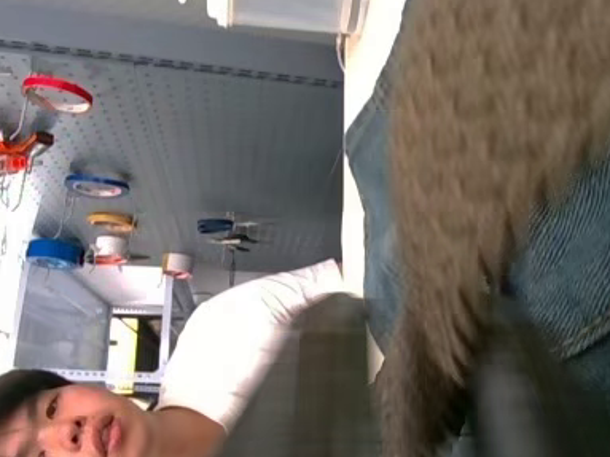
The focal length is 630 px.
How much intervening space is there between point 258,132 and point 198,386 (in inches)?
15.46

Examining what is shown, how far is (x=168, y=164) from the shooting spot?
1.11 m

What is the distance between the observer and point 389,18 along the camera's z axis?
1.668 feet

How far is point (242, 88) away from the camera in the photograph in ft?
2.91

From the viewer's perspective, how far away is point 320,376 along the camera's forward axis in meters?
0.07

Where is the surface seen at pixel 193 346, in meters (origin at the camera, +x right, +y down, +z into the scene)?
(-0.158, 0.167, 0.888)

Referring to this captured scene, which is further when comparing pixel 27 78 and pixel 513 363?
pixel 27 78

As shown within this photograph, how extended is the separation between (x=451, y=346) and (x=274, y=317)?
78.7cm

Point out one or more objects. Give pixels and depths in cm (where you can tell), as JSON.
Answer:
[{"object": "person", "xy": [27, 448], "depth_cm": 71.5}, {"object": "woven strap", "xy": [535, 67]}]

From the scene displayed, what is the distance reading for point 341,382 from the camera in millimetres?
70

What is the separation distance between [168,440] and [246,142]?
472 millimetres

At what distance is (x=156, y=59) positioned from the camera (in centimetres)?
85.0

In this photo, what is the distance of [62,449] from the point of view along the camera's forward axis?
71.6cm

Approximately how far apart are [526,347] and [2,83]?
3.239 ft

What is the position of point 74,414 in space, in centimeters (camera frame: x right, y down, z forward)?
(-26.8, 21.7, 73.6)

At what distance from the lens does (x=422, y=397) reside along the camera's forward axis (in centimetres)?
8.9

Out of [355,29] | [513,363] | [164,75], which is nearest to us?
[513,363]

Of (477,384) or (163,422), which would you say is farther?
(163,422)
